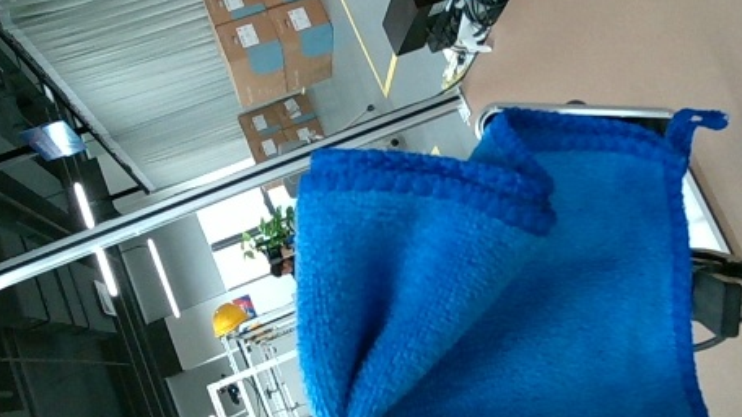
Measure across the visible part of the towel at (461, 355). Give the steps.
True size ≈ 10.2 cm
Opposite edges: (300, 367), (692, 339)
Size in the image = sqrt((692 - 300)^2 + (367 - 339)^2) = 393 px
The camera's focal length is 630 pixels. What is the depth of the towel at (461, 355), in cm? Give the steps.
Depth = focal length * true size / size in the image = 630 * 10.2 / 393 = 16.4 cm
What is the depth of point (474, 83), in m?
1.30
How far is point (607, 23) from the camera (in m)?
0.83
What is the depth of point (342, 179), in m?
0.15
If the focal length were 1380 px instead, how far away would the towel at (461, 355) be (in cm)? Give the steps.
Depth = focal length * true size / size in the image = 1380 * 10.2 / 393 = 35.8 cm
